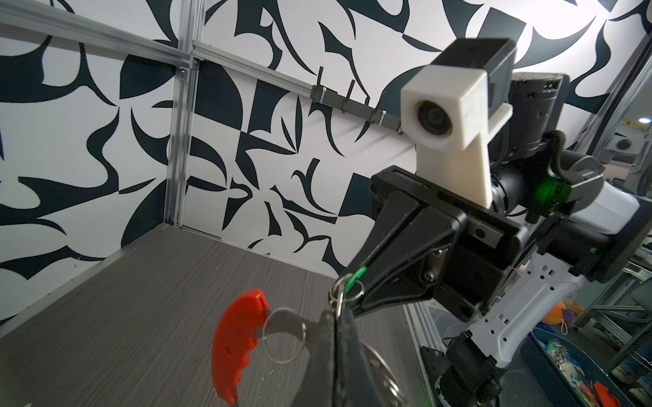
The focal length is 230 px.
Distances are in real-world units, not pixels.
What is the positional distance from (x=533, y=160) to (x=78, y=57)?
621mm

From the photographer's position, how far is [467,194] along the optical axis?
14.5cm

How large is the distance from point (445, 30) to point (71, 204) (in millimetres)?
836

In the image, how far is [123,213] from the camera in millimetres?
527

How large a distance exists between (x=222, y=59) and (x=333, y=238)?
539mm

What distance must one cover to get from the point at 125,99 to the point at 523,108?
2.082ft

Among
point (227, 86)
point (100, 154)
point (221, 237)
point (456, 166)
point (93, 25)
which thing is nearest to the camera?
point (456, 166)

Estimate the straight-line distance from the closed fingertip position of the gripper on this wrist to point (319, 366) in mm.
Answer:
32

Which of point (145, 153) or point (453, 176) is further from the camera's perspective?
point (145, 153)

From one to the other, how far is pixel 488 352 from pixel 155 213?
0.827m

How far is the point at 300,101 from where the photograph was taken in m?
0.593

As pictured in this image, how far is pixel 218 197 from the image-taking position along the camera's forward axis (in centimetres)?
68.5

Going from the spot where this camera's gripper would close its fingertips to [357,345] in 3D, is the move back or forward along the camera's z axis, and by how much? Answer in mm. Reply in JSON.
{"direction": "back", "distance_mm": 23}

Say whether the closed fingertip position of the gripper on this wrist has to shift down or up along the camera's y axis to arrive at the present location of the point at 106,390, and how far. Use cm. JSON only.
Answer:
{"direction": "down", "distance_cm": 20.3}

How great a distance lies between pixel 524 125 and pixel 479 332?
39.0 cm

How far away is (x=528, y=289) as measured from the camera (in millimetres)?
375

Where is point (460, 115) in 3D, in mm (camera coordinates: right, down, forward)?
(52, -30, 94)

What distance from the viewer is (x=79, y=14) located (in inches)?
13.31

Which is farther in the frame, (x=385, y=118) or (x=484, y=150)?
(x=385, y=118)

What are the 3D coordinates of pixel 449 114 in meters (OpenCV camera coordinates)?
(0.049, -0.032, 0.096)

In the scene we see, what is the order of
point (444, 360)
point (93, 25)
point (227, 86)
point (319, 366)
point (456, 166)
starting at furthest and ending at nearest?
point (227, 86) → point (444, 360) → point (93, 25) → point (456, 166) → point (319, 366)

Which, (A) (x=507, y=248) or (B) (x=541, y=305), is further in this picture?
(B) (x=541, y=305)

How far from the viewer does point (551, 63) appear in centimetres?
54.6

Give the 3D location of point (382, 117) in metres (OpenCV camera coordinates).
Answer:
(0.119, -0.179, 0.568)

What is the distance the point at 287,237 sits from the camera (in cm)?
71.8

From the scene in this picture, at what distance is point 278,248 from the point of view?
73.2 cm

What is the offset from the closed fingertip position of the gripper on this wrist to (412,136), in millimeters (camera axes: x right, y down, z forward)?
(43, -80, 29)
